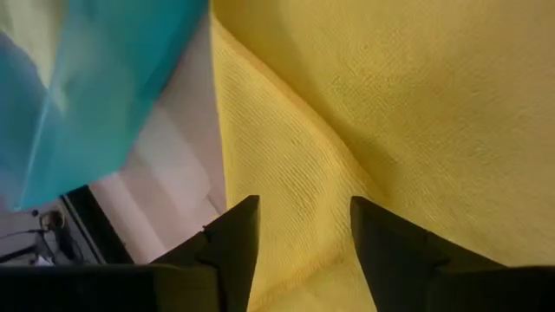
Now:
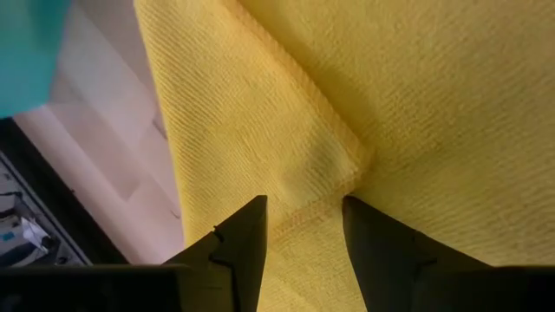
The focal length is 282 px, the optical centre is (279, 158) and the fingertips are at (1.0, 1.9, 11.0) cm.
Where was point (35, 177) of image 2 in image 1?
[96, 233]
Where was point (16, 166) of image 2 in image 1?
[83, 221]
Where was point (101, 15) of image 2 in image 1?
[177, 112]
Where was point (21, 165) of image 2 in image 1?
[88, 223]
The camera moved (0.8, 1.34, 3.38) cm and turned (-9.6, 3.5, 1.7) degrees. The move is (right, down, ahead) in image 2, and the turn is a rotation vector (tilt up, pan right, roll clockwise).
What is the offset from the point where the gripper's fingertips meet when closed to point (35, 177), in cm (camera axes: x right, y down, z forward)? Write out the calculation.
Match in image 1: (96, 233)
Lens distortion: small
With the camera's turn undone = (96, 233) rotated by (9.6, -3.5, -1.7) degrees = (79, 192)
Shift in x = 79 - 35 = 44 px
Pixels from centre = 79 - 279 = -200 px
Depth = (focal length × move right - pixels from centre × move ahead) / shift = (282 × 0.8 - (-200) × 3.38) / 44 = (225.6 - (-676)) / 44 = 901.6 / 44 = 20.5 cm
Right of the camera ≈ -18.1 cm
Down from the camera ≈ 1.4 cm
Offset = (right, down, depth) - fingertips = (-18.1, 1.4, 20.5) - (1.0, 1.9, 11.0) = (-19.1, -0.5, 9.5) cm
If I closed now, would that point be between the fingertips? no
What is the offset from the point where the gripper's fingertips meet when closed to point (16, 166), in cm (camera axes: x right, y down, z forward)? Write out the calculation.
Match in image 1: (83, 221)
Lens distortion: small
With the camera's turn undone = (83, 221) rotated by (9.6, -3.5, -1.7) degrees = (63, 181)
Shift in x = 63 - 16 = 47 px
Pixels from centre = 63 - 279 = -216 px
Depth = (focal length × move right - pixels from centre × move ahead) / shift = (282 × 0.8 - (-216) × 3.38) / 47 = (225.6 - (-730.08)) / 47 = 955.68 / 47 = 20.3 cm
Right of the camera ≈ -19.3 cm
Down from the camera ≈ 0.6 cm
Offset = (right, down, depth) - fingertips = (-19.3, 0.6, 20.3) - (1.0, 1.9, 11.0) = (-20.3, -1.3, 9.3) cm
If I closed now, would that point be between the fingertips? no
